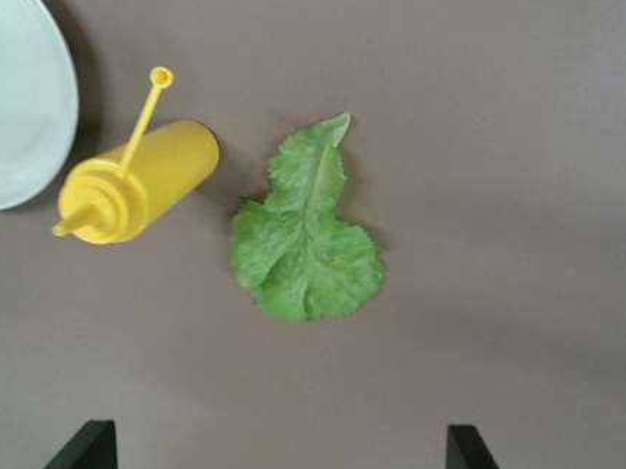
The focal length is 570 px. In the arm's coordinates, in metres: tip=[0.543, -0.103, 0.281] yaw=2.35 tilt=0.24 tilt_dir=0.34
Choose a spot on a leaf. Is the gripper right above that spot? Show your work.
Leaf: at (309, 265)
Where the gripper would land: (341, 199)
Error right in the image ≈ -0.026 m
Error up in the image ≈ -0.059 m
Image right, in the arm's axes = (cos(yaw), sin(yaw)) = (cos(2.35), sin(2.35)) = (-0.703, 0.711)
Image up, in the arm's axes = (-sin(yaw), cos(yaw)) = (-0.711, -0.703)
Move = error right * image right + error up * image up = -0.026 * (-0.703, 0.711) + (-0.059) * (-0.711, -0.703) = (0.060, 0.023) m
Target = tip + move = (0.543, -0.103) + (0.060, 0.023) = (0.603, -0.080) m
Length of the move = sqrt(0.060^2 + 0.023^2) = 0.064 m
Lined up (within 0.02 m)? 0.064 >= 0.02, so no
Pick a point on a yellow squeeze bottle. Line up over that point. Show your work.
Yellow squeeze bottle: at (114, 194)
Where the gripper would land: (341, 199)
Error right in the image ≈ -0.108 m
Error up in the image ≈ 0.035 m
Image right, in the arm's axes = (cos(yaw), sin(yaw)) = (cos(2.35), sin(2.35)) = (-0.703, 0.711)
Image up, in the arm's axes = (-sin(yaw), cos(yaw)) = (-0.711, -0.703)
Move = error right * image right + error up * image up = -0.108 * (-0.703, 0.711) + 0.035 * (-0.711, -0.703) = (0.051, -0.101) m
Target = tip + move = (0.543, -0.103) + (0.051, -0.101) = (0.594, -0.204) m
Length of the move = sqrt(0.051^2 + (-0.101)^2) = 0.113 m
Lined up to begin with (within 0.02 m)? 0.113 >= 0.02, so no
